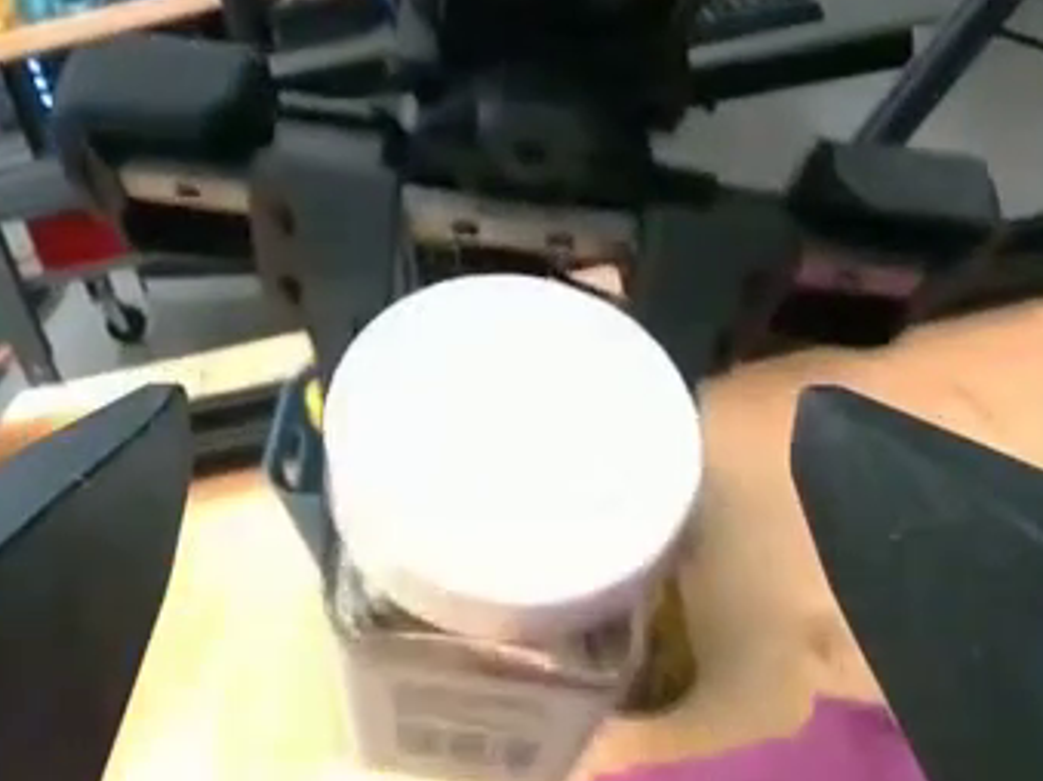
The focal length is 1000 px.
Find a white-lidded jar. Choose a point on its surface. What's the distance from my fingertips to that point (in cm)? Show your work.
Where the fingertips would meet: pixel (497, 442), depth ≈ 11.0 cm
White-lidded jar: pixel (509, 416), depth ≈ 11.7 cm
Ahead = object depth - fingertip depth = 11.7 - 11.0 = 0.7 cm
Right of the fingertips ≈ 0.2 cm
Down from the fingertips ≈ -0.2 cm
Total distance = sqrt(ahead^2 + right^2 + down^2) = sqrt(0.7^2 + 0.2^2 + (-0.2)^2) = 0.8 cm
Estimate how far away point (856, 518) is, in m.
0.095
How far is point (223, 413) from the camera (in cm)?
66.6
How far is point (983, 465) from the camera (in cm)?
8.2
